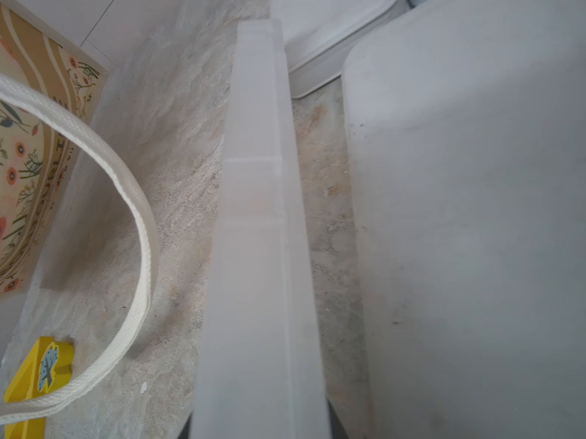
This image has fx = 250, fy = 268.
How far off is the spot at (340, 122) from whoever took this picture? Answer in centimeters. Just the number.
17.1
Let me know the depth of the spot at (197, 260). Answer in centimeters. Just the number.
19.6
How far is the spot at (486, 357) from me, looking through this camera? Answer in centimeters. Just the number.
7.9
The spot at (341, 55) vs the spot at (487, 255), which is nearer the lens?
spot at (487, 255)
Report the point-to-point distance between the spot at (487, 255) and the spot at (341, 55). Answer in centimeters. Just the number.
14.4
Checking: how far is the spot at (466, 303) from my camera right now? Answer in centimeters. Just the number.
8.5
